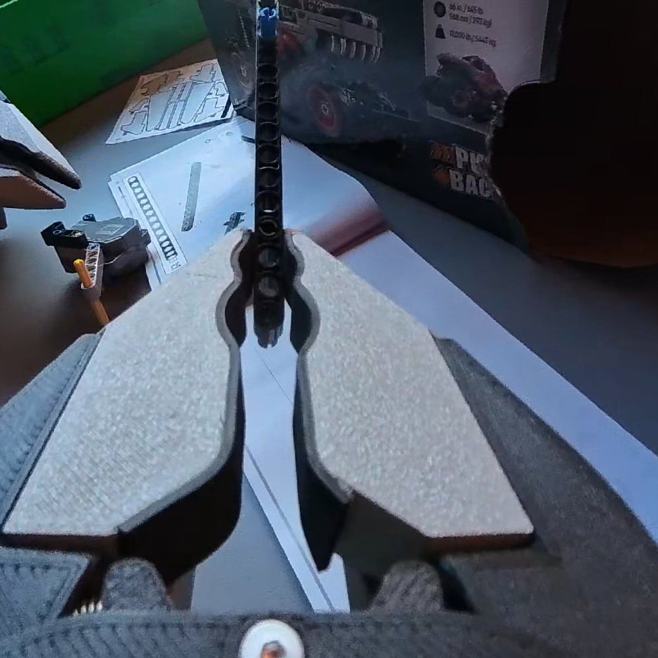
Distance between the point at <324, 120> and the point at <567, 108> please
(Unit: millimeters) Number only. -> 143
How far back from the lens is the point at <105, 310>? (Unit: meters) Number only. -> 0.299
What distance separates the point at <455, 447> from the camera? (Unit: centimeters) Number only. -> 8.0
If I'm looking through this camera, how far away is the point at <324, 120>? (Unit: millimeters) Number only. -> 325
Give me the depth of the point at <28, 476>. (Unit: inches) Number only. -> 2.7
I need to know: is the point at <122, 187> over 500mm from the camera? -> No
